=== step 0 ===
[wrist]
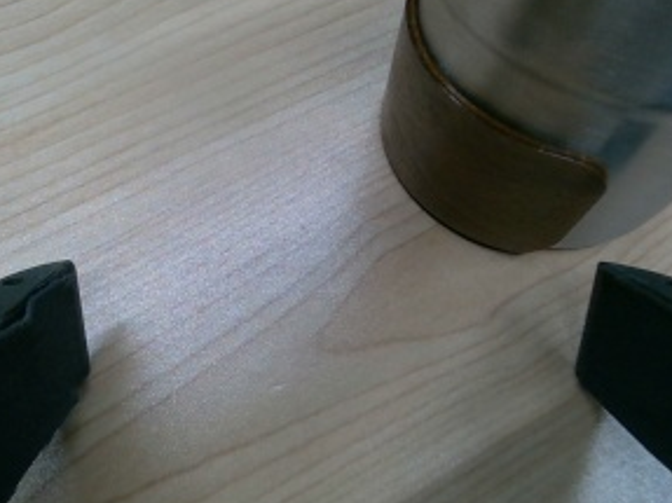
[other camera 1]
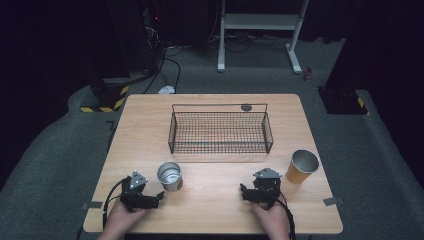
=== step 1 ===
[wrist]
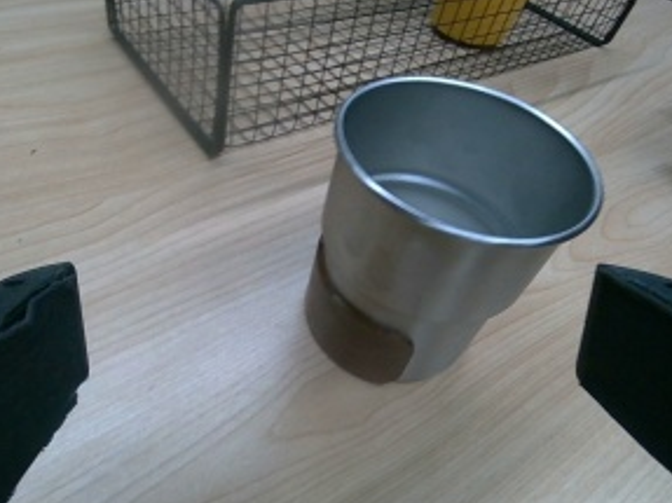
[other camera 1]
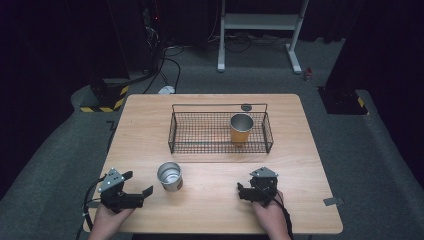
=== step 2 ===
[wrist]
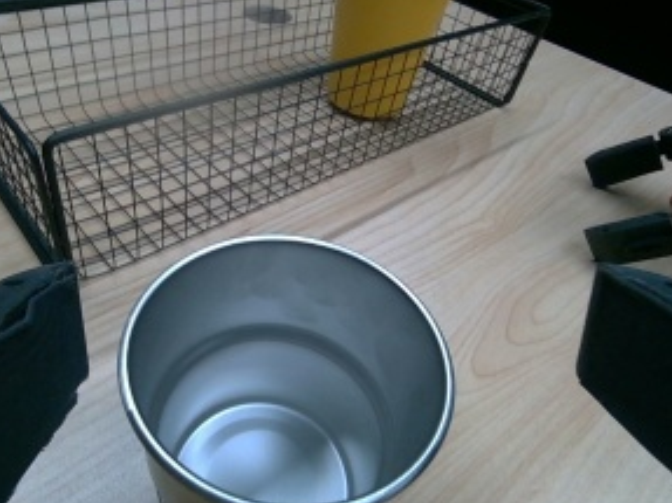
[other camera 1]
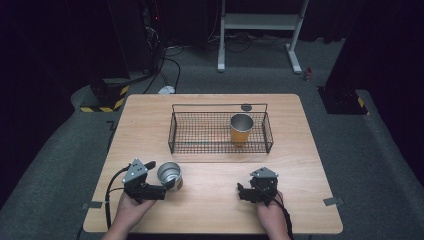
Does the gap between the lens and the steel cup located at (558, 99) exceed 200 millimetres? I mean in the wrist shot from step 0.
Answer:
no
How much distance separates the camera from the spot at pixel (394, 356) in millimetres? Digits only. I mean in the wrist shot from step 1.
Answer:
178
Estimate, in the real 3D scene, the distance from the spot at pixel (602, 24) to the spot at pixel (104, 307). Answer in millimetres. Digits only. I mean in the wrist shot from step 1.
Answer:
491
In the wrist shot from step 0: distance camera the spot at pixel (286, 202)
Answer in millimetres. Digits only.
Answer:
114
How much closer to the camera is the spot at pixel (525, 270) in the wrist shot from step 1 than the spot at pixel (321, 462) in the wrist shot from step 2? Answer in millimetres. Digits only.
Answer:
41
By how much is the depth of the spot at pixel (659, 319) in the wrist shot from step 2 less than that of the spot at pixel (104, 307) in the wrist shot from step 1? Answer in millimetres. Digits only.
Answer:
113
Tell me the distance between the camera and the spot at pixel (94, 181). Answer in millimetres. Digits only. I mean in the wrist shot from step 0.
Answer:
111
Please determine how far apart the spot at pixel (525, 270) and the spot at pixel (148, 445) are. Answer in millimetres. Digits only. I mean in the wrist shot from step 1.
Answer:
126
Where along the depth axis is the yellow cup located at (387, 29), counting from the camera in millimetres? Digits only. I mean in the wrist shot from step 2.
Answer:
324
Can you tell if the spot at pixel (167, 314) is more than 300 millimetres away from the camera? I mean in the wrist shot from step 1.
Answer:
no
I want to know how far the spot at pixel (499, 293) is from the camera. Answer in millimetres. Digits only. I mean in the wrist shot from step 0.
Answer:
109
